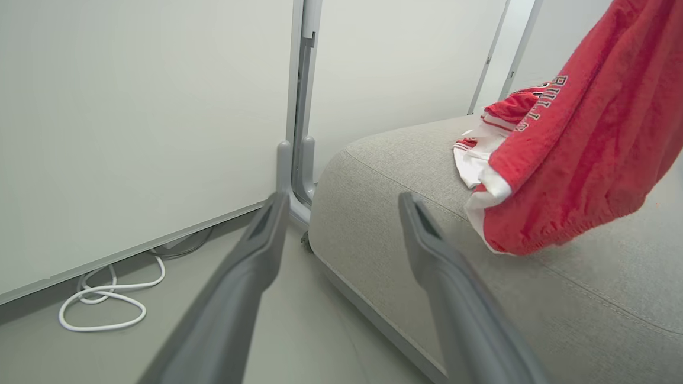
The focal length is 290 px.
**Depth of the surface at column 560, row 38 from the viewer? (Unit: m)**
about 1.081 meters

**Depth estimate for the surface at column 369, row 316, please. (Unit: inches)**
about 21.0 inches

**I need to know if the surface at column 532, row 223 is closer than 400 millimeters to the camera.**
yes

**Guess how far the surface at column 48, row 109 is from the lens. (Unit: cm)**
about 40.7 centimeters

